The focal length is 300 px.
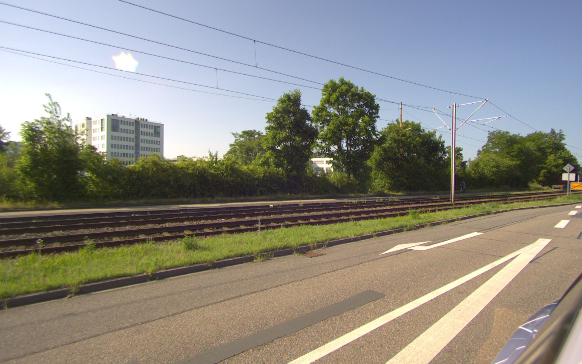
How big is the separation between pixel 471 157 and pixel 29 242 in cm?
5721

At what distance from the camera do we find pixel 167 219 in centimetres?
1144

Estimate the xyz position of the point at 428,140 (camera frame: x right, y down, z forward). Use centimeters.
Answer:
(1870, -480, 3986)

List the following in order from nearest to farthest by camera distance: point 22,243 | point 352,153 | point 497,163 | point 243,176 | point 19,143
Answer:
point 22,243 < point 19,143 < point 243,176 < point 352,153 < point 497,163

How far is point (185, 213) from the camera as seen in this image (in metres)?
13.4

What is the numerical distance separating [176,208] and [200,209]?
162 centimetres

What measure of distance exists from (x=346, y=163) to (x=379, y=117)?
5567 millimetres

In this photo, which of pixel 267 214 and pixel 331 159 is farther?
pixel 331 159

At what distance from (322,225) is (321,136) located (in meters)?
20.4

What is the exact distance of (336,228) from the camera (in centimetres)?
878

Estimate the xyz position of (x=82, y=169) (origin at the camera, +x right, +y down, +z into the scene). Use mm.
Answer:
(-12010, -500, 17702)

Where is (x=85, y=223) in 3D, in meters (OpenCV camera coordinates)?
(-6.63, 1.43, 9.89)

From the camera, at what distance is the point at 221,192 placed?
74.7ft

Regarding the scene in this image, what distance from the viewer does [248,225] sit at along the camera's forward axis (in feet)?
36.6

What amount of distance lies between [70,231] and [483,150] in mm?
64186

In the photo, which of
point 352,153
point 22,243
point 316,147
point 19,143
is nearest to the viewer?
point 22,243

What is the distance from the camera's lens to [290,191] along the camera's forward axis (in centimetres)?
2664

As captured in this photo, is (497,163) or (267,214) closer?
(267,214)

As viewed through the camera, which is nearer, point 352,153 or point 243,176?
point 243,176

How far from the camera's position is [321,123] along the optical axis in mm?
30306

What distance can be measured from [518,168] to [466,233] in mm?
66689

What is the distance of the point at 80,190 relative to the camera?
57.5ft

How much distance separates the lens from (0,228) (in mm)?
9784
